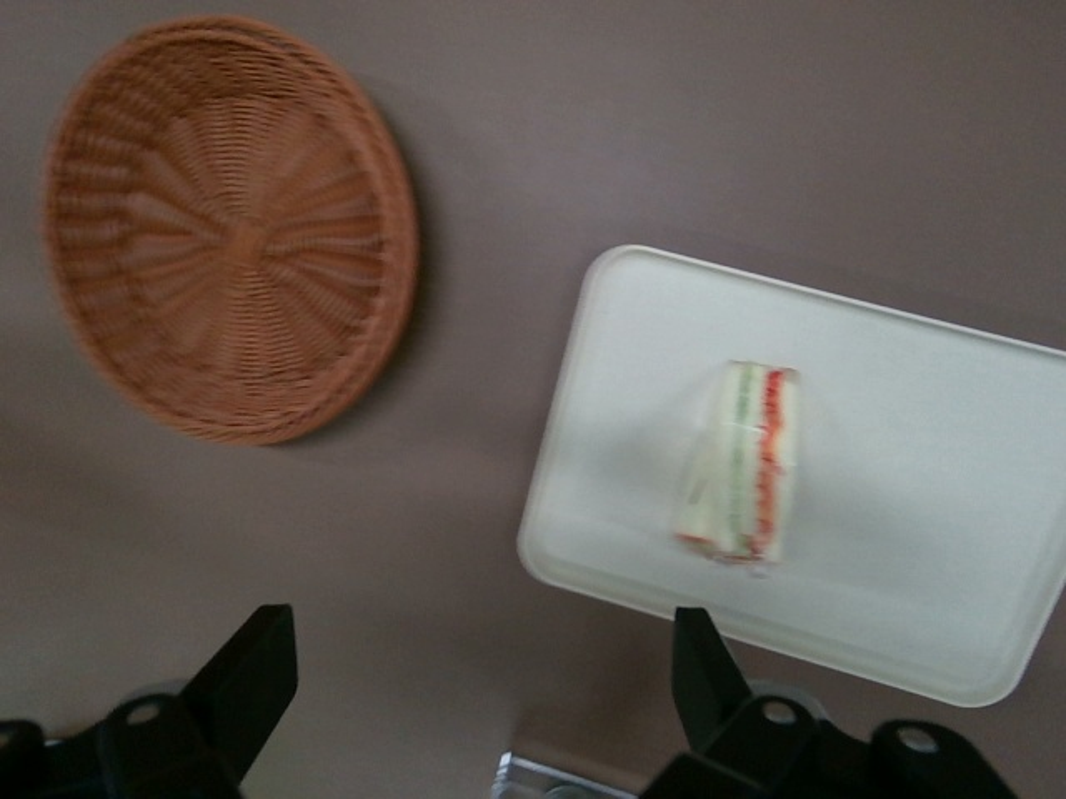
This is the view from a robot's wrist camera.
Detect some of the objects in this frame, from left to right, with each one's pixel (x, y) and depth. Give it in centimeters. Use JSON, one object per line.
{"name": "brown wicker basket", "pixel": [232, 220], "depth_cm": 49.2}
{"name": "clear plastic object", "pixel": [737, 501], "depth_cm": 40.3}
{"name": "white plastic tray", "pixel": [926, 541], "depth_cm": 46.8}

